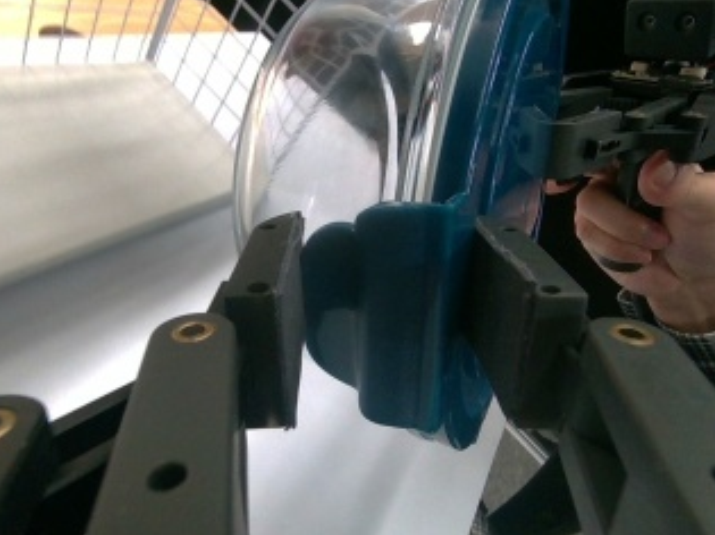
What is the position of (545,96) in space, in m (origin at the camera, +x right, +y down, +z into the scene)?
(0.071, -0.064, 0.185)

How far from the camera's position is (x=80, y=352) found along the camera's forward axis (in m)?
0.263

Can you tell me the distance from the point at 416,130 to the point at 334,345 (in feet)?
0.186

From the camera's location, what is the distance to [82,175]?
0.317 metres

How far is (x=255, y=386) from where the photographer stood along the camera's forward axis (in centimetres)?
8.4

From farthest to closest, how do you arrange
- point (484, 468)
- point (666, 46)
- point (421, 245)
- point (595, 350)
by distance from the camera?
point (484, 468), point (666, 46), point (421, 245), point (595, 350)

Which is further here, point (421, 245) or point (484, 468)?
point (484, 468)

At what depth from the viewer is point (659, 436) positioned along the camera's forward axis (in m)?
0.056

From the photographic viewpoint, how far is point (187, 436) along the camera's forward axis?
55 millimetres

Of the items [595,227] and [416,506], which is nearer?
[595,227]

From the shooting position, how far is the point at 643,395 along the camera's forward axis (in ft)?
0.204

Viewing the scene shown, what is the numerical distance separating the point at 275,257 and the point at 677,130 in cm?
19.6

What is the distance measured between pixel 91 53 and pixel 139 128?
0.295 ft

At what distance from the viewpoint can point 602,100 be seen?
255 millimetres

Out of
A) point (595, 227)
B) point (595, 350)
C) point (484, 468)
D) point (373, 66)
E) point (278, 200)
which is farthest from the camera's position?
point (484, 468)

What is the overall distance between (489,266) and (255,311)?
0.047m

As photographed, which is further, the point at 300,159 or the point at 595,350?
the point at 300,159

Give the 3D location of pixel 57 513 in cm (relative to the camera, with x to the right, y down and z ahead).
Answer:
(-3.7, 3.1, 6.0)

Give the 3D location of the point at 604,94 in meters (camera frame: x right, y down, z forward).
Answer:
(0.128, -0.090, 0.255)

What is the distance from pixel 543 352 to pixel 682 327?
28.1cm

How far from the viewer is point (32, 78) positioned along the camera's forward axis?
344 mm

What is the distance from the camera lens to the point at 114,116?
36.7 cm

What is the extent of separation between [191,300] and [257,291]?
25.9 cm
